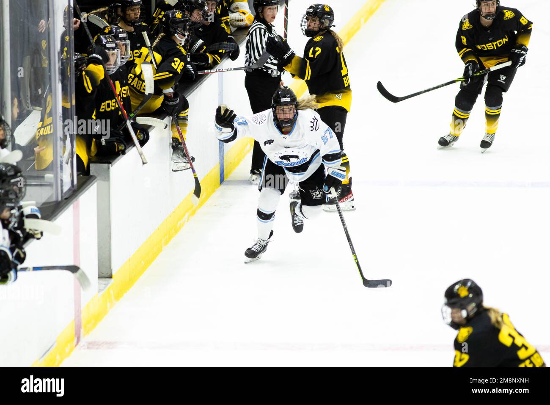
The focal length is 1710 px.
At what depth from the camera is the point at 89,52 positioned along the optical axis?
8906 millimetres

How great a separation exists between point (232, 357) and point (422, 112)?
9131 millimetres

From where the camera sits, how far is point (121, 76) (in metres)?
9.69

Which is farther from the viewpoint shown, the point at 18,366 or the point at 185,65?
the point at 185,65

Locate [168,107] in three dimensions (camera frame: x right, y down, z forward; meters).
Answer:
(-0.67, -0.60, 10.81)

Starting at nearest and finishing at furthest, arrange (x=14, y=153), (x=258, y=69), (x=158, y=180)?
1. (x=14, y=153)
2. (x=158, y=180)
3. (x=258, y=69)

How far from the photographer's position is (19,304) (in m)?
6.85

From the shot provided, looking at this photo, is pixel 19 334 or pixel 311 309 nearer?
pixel 19 334

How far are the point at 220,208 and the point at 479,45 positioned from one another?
9.04ft

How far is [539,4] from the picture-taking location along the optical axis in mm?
21672

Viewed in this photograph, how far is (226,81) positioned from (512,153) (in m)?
2.78

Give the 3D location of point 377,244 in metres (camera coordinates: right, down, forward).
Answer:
(0.66, 0.27, 10.95)

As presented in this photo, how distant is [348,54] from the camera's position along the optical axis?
19672mm

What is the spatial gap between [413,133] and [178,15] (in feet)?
18.2

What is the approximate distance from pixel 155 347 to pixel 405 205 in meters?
4.56

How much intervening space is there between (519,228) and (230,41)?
3.09m

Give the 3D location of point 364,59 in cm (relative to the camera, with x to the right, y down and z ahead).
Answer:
(101, -161, 1933)

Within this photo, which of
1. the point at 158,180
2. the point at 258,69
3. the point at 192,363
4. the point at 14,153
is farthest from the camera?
the point at 258,69

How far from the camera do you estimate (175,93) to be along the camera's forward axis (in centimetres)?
1087

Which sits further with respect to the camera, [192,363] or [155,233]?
[155,233]

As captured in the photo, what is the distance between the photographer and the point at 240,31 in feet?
49.3

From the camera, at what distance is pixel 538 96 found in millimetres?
17422

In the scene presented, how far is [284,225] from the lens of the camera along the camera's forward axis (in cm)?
1175
